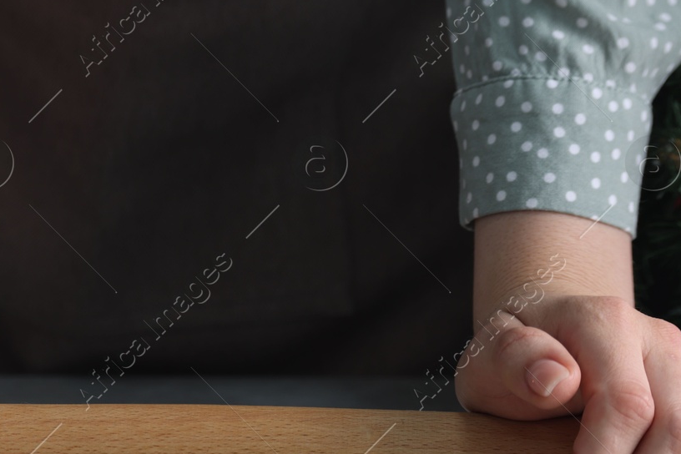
What is the distance between the sleeve cuff at pixel (550,149) and the spot at pixel (522,20), measured point to point? Tell me briefly.
Answer:
roughly 0.061 meters
how far away is the spot at pixel (626,9) from the camera in this shot
Tell me briefly.
Answer:
Depth: 0.779 meters.
Let me know the depth of the sleeve cuff at pixel (550,149). Tell me briefly.
Answer:
Close to 0.761 meters.
The spot at pixel (522,20) — depth? Tell me briefly.
Answer:
Somewhere near 0.770 meters.
Estimate, in the real 3D scene, the distance from the spot at pixel (267,422) to the spot at pixel (547,168). Tell me briefly.
Answer:
They're about 0.172 meters apart.
What's the range from the camera to the spot at pixel (267,422)? Tell me briefly.
Answer:
Maybe 0.727 meters.
Please report the distance between the lens and the spot at pixel (547,168). Tell me briefly.
Answer:
0.760 meters from the camera.
